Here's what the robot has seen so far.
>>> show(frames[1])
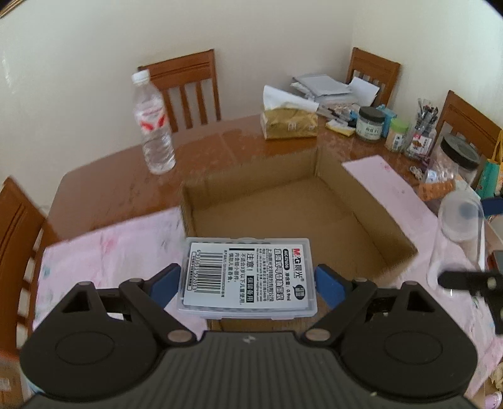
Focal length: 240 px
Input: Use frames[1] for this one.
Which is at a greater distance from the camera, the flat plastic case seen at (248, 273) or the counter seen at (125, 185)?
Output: It would be the counter.
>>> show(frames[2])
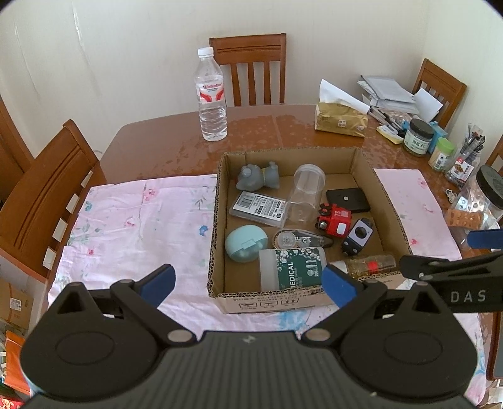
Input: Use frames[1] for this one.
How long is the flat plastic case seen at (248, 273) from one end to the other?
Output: Looks like 3.2 inches.
